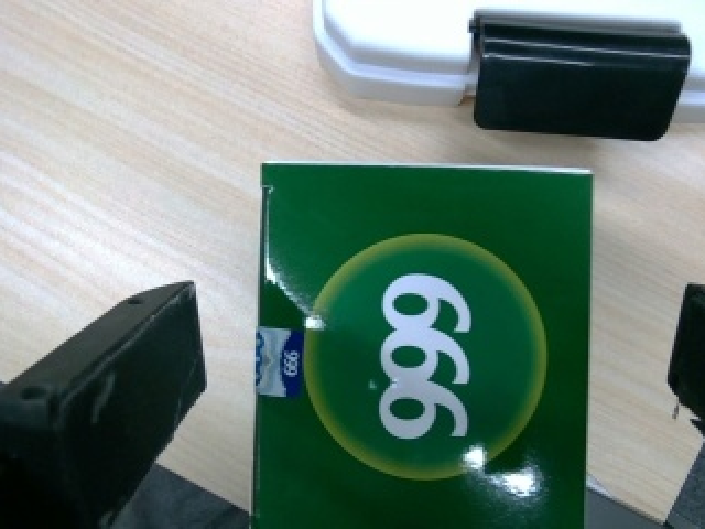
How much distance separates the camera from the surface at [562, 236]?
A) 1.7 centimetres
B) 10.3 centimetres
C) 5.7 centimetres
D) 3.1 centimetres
B)
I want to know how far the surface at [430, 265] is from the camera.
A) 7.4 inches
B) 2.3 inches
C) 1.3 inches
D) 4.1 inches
D)
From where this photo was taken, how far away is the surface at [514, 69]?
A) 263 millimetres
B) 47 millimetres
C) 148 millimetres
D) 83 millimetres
C)
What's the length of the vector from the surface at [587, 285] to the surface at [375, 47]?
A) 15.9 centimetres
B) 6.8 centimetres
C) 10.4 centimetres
C)
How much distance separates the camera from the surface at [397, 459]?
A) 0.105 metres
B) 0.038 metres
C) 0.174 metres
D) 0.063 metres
A)
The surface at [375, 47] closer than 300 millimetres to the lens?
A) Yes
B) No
A)
